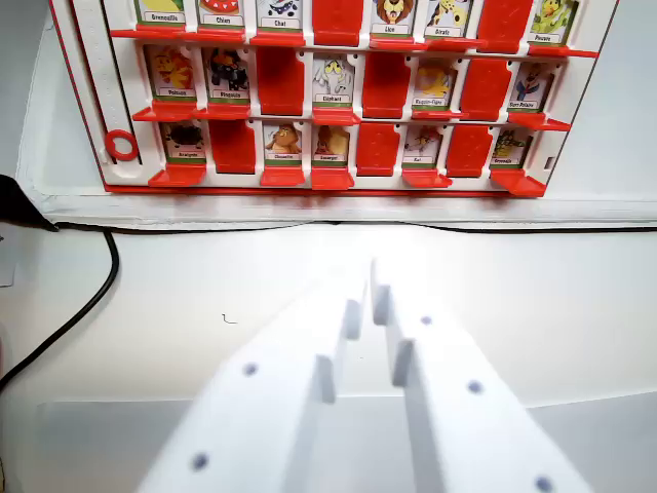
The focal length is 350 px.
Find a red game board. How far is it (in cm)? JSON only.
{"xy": [340, 188], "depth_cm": 22.9}
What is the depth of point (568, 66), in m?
0.23
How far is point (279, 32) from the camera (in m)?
0.21
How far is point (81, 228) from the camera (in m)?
0.27
